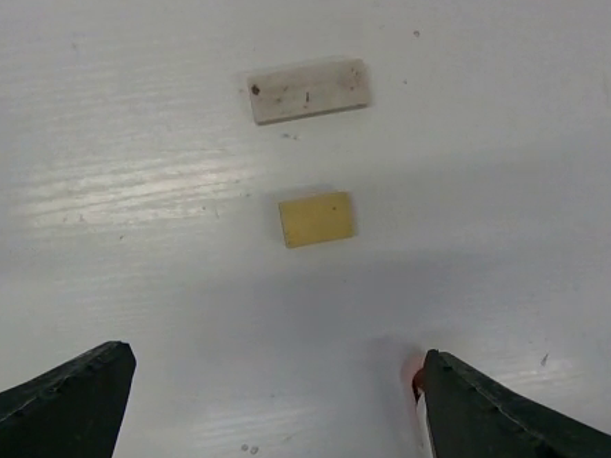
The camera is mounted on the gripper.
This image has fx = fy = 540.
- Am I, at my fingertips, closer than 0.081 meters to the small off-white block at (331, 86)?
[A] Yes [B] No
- B
